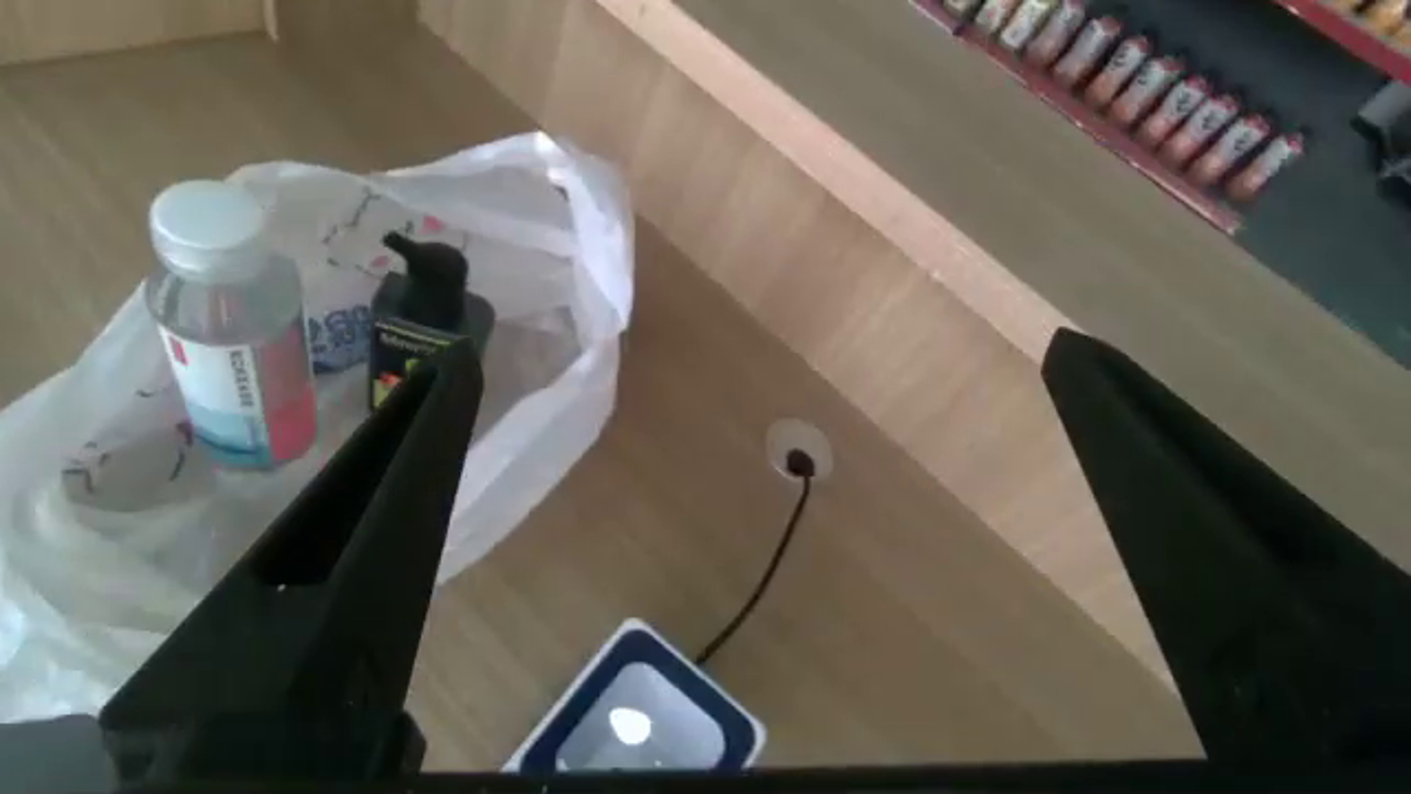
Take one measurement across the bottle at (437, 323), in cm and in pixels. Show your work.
Physical size: about 6.2 cm
Endpoints: (374, 319), (490, 327)
Apparent size = sqrt((490 - 374)^2 + (327 - 319)^2) = 116 px
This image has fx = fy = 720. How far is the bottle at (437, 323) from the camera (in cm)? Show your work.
Depth = focal length * physical size / apparent size = 720 * 6.2 / 116 = 38.5 cm
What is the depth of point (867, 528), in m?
0.533
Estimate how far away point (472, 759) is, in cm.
36.5
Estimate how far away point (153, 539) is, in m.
0.349
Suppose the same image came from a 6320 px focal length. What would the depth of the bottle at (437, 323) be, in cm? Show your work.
Depth = focal length * physical size / apparent size = 6320 * 6.2 / 116 = 337.8 cm
